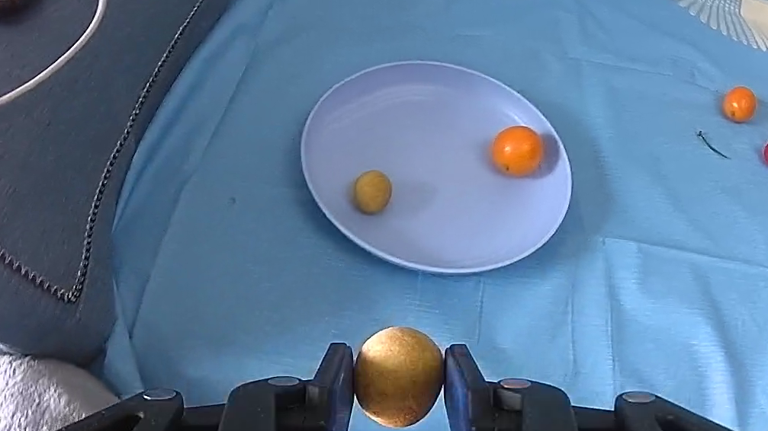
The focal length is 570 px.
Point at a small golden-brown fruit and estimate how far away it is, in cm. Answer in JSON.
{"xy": [399, 386], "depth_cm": 12.8}
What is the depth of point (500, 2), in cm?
55.9
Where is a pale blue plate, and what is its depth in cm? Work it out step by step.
Position in the image: (441, 237)
Edges: (304, 128), (567, 208)
Apparent size = sqrt((567 - 304)^2 + (208 - 128)^2) = 275 px
Actual size ≈ 19.9 cm
Distance = focal length * actual size / apparent size = 570 * 19.9 / 275 = 41.2 cm
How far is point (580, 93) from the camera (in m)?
0.50
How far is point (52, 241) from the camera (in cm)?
27.7
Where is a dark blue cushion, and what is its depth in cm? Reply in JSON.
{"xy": [36, 32], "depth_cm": 26.8}
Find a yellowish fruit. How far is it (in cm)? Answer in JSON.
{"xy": [372, 192], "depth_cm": 38.4}
